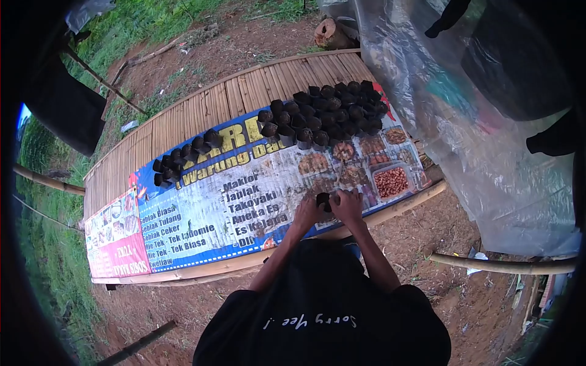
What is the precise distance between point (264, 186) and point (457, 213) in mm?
1891

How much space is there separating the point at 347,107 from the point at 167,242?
3.210 ft

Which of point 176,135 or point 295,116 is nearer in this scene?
point 295,116

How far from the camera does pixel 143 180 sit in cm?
72.3

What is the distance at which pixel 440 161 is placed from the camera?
2.982ft

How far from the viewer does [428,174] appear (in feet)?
2.291

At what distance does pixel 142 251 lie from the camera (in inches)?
25.66

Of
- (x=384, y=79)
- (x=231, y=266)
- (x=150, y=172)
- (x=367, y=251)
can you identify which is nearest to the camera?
(x=367, y=251)

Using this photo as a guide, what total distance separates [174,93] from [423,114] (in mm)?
2912

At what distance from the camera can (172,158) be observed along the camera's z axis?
681 millimetres

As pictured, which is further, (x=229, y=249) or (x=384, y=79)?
(x=384, y=79)

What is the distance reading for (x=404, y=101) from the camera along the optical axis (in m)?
0.889

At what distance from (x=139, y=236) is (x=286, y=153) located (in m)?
0.865

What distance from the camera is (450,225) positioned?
1.363 m

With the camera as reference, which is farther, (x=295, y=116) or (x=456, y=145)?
(x=456, y=145)

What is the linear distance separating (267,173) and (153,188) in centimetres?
60.4

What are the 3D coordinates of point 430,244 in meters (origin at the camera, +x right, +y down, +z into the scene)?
(1.174, 0.544, 1.327)

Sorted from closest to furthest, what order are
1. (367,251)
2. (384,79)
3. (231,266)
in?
(367,251)
(231,266)
(384,79)

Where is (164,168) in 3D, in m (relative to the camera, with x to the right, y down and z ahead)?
(-0.607, -0.069, 0.673)

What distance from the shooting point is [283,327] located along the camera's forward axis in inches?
8.65

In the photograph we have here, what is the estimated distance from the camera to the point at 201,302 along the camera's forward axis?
4.326 ft

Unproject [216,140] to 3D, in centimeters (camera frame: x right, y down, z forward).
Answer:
(-34.6, -18.2, 70.4)

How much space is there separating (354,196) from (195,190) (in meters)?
0.627
